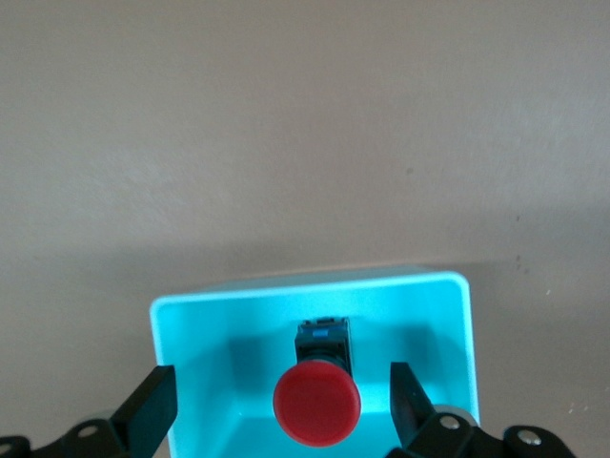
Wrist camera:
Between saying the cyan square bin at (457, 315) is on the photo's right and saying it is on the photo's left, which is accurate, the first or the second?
The first

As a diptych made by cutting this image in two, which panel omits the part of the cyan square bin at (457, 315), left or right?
Left

